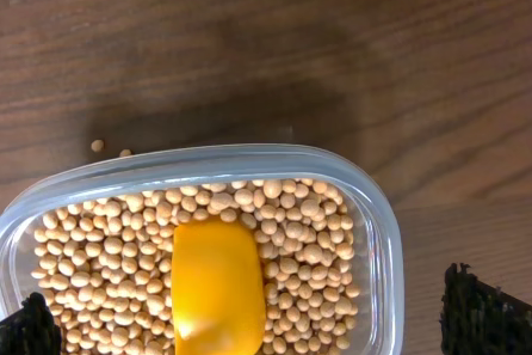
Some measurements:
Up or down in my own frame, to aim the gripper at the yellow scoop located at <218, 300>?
down
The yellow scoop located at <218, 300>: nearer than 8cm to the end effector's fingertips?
yep
